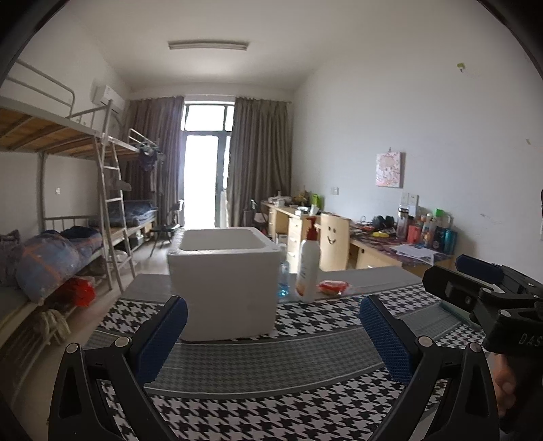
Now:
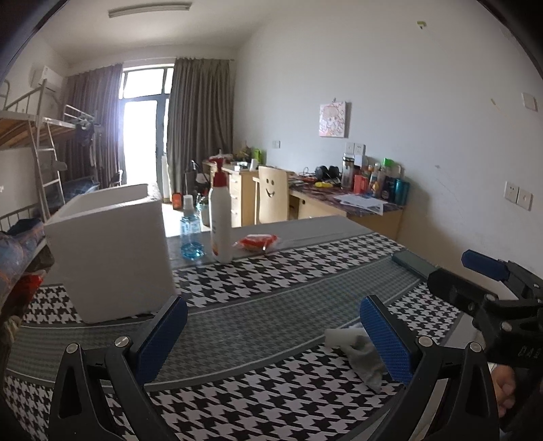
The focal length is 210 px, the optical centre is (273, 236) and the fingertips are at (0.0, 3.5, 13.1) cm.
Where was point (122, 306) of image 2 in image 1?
[226, 330]
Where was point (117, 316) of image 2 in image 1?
[217, 338]
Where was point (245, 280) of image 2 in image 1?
[326, 317]
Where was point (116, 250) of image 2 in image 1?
[236, 286]
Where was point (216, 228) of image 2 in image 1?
[305, 274]
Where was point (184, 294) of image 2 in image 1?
[277, 325]
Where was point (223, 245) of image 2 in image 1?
[309, 288]
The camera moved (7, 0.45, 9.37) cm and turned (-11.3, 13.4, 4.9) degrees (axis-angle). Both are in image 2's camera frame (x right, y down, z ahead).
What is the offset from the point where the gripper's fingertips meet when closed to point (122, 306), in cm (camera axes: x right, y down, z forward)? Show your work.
In image 1: (226, 330)
Lens distortion: too large to triangulate
Depth ≈ 22.5 cm
Right of the camera ≈ -21.1 cm
Down from the camera ≈ 9.8 cm
From the fingertips = (right, down, depth) - fingertips = (-21.1, 9.8, 22.5) - (0.0, 3.5, 13.1) = (-21.1, 6.3, 9.4) cm
Between the fingers? no
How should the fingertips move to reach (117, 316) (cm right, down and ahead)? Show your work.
In image 1: (217, 338)
Lens distortion: too large to triangulate
Depth ≈ 22.4 cm
Right of the camera ≈ -22.4 cm
Down from the camera ≈ 11.5 cm
From the fingertips = (right, down, depth) - fingertips = (-22.4, 11.5, 22.4) - (0.0, 3.5, 13.1) = (-22.4, 8.0, 9.3) cm
Between the fingers? no
